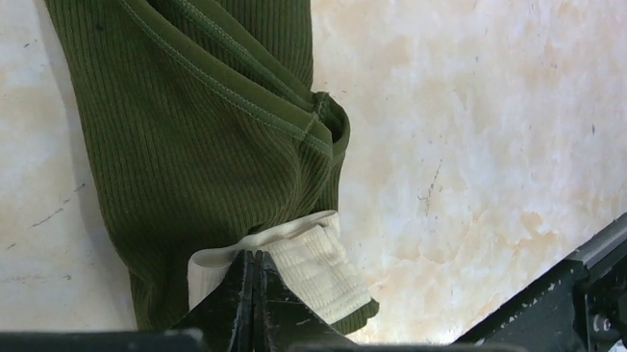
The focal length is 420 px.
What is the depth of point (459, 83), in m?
0.227
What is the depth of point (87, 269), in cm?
13.6
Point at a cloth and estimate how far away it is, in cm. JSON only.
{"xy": [321, 275], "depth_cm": 15.8}
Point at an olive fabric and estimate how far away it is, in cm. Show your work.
Location: (216, 140)
Edge pixels: (88, 155), (318, 92)
Size in pixels = √((318 − 88)² + (155 − 92)²) = 238 px
True size ≈ 8.7 cm
Distance = focal length × true size / size in pixels = 420 × 8.7 / 238 = 15.4 cm
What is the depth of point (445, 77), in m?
0.221
